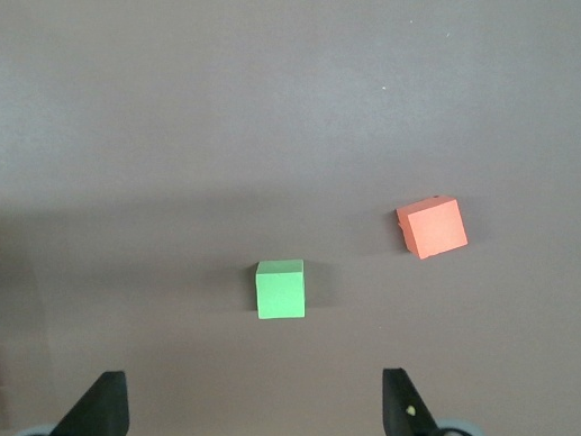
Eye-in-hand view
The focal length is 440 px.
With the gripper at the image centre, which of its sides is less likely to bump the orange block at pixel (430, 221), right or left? Left
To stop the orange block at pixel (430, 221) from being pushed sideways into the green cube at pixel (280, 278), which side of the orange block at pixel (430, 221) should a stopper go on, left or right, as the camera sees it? Left
